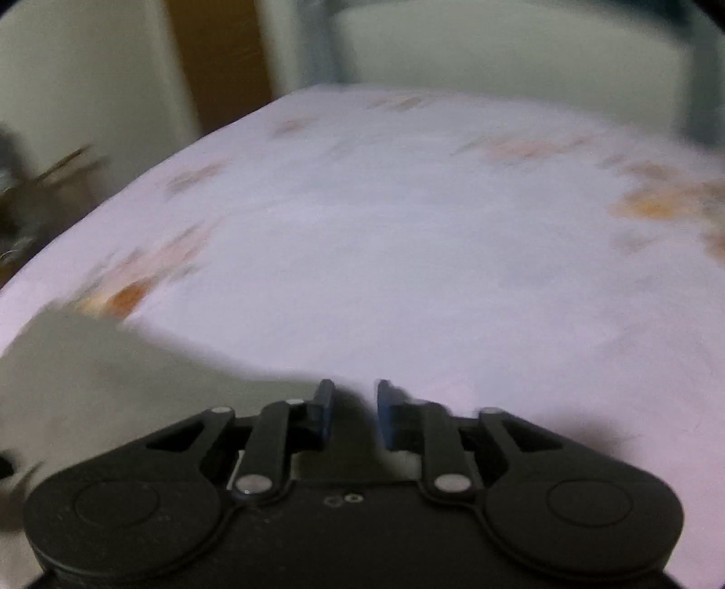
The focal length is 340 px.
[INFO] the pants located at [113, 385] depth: 7.1 inches
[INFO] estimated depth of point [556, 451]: 2.4 inches
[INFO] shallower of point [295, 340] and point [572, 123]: Point [295, 340]
